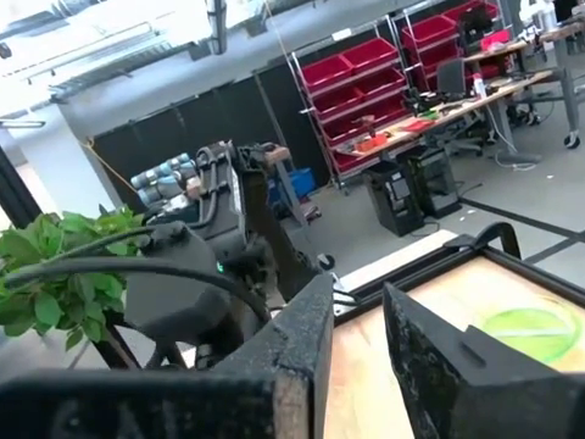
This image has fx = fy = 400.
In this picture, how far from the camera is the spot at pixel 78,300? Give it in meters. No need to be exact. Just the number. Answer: 0.5
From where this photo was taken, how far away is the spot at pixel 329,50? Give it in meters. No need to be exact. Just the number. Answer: 4.6
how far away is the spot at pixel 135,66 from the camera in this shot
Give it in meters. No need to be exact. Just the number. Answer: 4.9
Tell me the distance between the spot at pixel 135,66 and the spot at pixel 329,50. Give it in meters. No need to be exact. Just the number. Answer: 2.4
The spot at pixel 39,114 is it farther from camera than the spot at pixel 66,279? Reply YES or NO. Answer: YES
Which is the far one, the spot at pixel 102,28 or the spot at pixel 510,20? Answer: spot at pixel 102,28
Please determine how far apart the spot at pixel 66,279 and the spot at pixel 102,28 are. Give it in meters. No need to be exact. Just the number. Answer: 4.9
